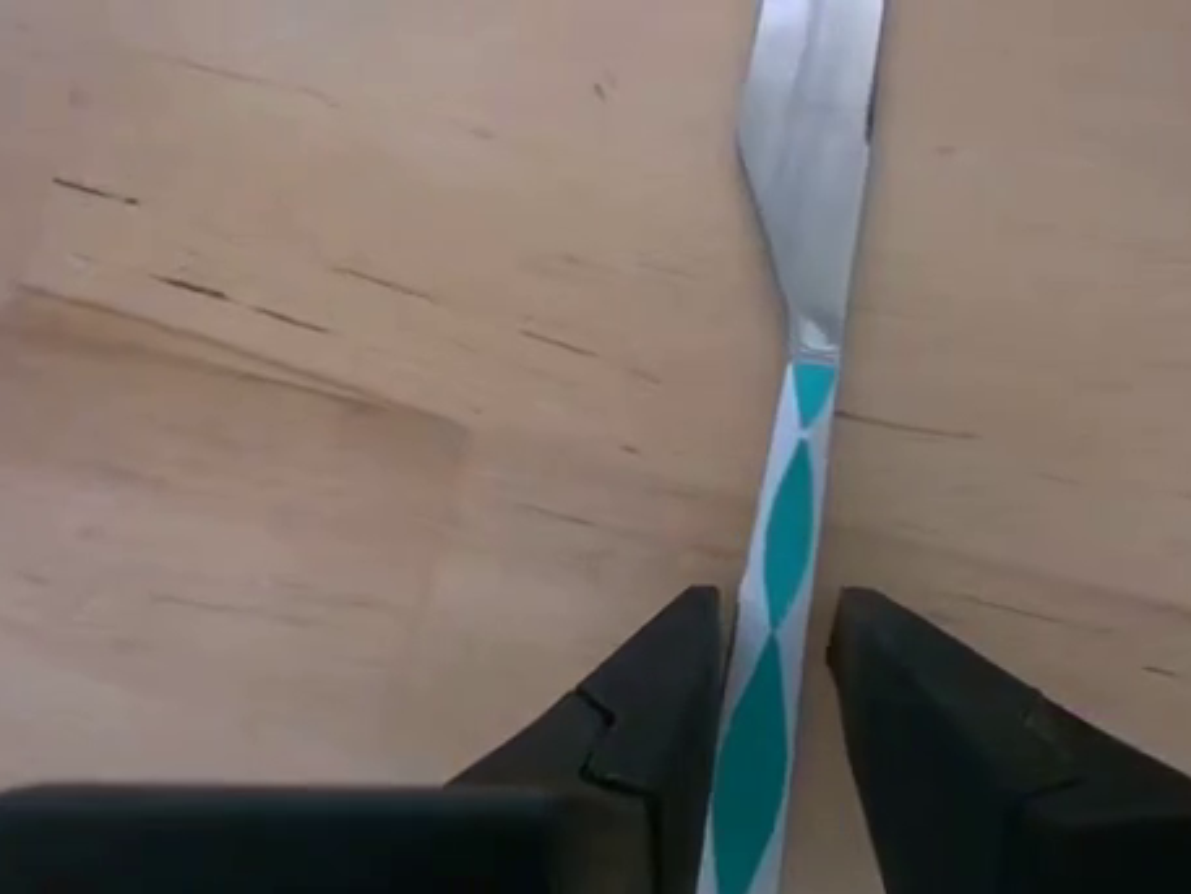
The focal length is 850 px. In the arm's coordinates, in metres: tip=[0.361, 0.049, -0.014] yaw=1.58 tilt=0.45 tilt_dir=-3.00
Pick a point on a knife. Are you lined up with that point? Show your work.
Knife: pixel (809, 92)
Going straight down, the gripper lands at: (799, 617)
Gap right in the image: about 0.002 m
Gap up in the image: about 0.070 m
Image right, in the arm's axes = (cos(yaw), sin(yaw)) = (cos(1.58), sin(1.58)) = (-0.009, 1.000)
Image up, in the arm's axes = (-sin(yaw), cos(yaw)) = (-1.000, -0.009)
Move = gap right * image right + gap up * image up = 0.002 * (-0.009, 1.000) + 0.070 * (-1.000, -0.009) = (-0.070, 0.001) m
Target = tip + move = (0.361, 0.049) + (-0.070, 0.001) = (0.291, 0.050) m
Length of the move = sqrt((-0.070)^2 + 0.001^2) = 0.070 m
Lined up (within 0.02 m)? 0.070 >= 0.02, so no
